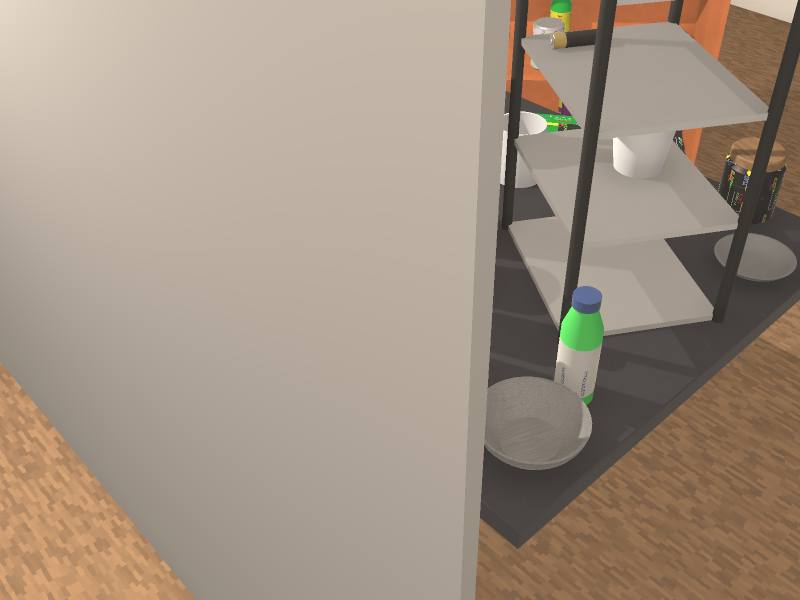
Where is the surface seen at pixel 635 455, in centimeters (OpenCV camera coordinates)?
(54.9, 36.2, 202.7)

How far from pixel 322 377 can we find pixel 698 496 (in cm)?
139.5

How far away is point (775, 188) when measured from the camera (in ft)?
3.937

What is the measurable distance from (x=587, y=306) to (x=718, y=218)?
0.228 meters

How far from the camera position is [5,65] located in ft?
3.615

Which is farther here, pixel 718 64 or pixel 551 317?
pixel 551 317

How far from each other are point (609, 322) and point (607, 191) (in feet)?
0.527

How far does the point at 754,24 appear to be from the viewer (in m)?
3.928

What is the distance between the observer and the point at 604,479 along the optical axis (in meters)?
1.975

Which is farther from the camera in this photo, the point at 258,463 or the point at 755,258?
the point at 755,258

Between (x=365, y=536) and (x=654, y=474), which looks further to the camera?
(x=654, y=474)

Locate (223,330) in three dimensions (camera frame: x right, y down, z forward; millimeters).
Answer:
(-192, 33, 945)

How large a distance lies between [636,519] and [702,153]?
64.49 inches

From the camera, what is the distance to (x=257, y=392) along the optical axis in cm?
95.3

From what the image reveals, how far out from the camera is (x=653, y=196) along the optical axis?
3.403ft

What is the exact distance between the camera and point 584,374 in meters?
0.943

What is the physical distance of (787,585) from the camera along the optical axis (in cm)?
176.0
